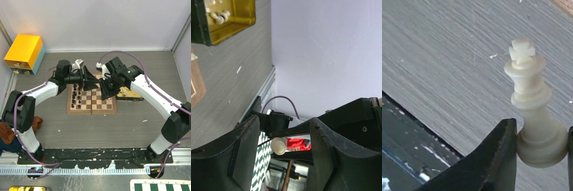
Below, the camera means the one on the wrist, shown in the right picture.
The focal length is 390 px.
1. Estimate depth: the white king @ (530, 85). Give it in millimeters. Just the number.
121
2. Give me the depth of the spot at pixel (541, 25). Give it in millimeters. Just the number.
312
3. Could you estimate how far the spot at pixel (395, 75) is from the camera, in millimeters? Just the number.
409
